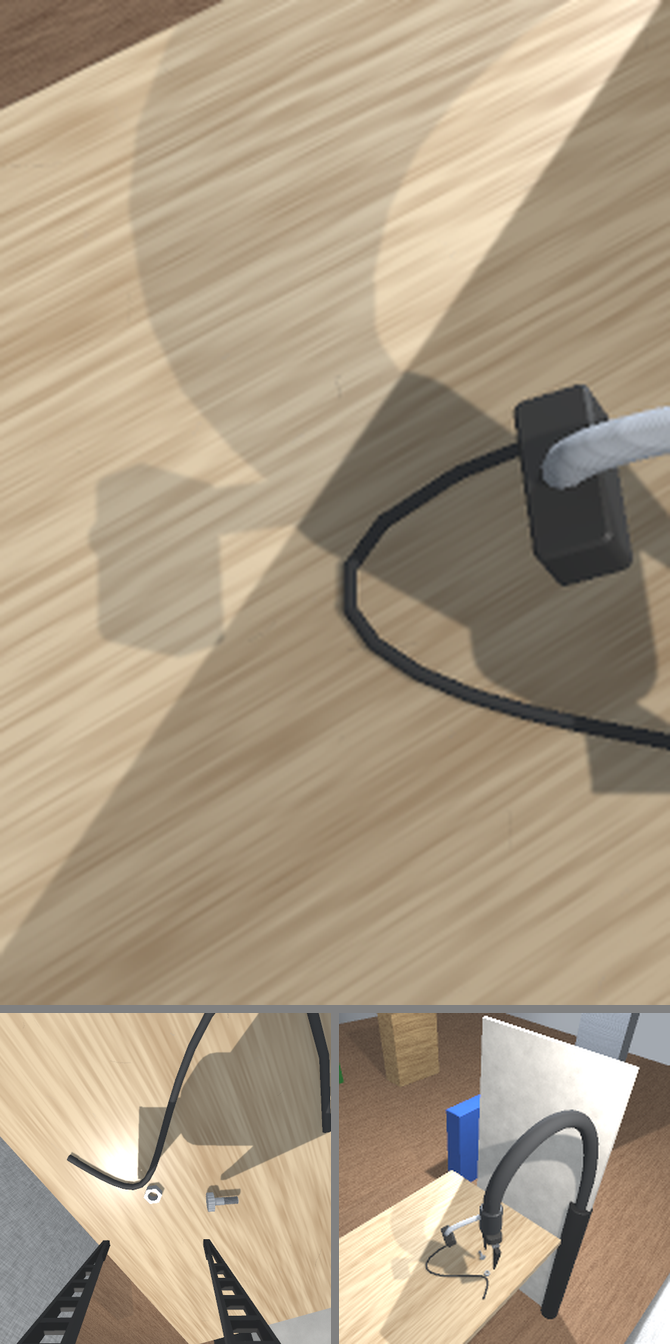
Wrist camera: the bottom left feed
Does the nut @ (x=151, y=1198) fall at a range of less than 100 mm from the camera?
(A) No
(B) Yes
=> A
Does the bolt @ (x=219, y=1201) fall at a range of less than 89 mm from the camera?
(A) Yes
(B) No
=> B
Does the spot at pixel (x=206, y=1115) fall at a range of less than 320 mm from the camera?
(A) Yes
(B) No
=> A
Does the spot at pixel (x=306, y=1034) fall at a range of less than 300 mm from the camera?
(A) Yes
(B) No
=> A
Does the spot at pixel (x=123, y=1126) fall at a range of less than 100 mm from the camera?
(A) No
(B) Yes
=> A
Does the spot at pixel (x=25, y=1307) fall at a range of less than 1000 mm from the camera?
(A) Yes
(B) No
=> A
